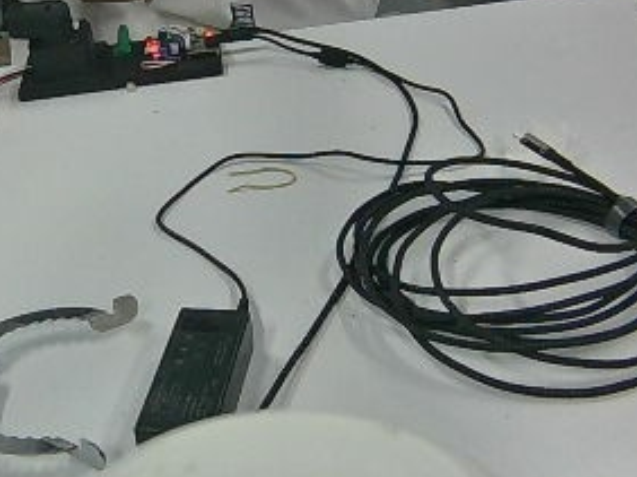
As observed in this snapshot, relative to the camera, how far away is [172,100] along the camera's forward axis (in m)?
0.948

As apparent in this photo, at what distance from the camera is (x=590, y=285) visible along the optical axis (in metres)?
0.684

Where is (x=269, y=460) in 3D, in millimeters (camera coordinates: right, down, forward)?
(-6, 28, 136)

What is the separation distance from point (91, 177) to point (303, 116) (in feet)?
0.626

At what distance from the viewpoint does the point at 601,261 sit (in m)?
0.703

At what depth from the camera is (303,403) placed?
0.619m

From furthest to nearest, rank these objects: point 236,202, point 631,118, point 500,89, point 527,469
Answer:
point 500,89 → point 631,118 → point 236,202 → point 527,469

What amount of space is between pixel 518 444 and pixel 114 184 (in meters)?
0.399

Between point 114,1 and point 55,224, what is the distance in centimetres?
47.4

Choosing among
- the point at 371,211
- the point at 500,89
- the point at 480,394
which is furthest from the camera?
the point at 500,89

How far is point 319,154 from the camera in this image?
848mm

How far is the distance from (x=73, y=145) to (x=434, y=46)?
35.2 centimetres

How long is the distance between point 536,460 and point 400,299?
0.469 ft

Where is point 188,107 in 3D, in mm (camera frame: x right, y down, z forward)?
(-116, -118, 933)

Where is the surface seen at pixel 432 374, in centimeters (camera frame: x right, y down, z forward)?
(6.6, 7.9, 63.3)

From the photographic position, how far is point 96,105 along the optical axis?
0.953 m

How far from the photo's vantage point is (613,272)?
69.1 cm

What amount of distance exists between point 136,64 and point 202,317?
41.9 centimetres

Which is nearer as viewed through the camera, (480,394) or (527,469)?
(527,469)

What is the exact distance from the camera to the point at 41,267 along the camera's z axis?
74.5 centimetres

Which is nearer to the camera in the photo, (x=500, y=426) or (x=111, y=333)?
(x=500, y=426)

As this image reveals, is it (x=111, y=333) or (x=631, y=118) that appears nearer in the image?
(x=111, y=333)

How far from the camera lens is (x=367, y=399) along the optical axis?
62.0 centimetres
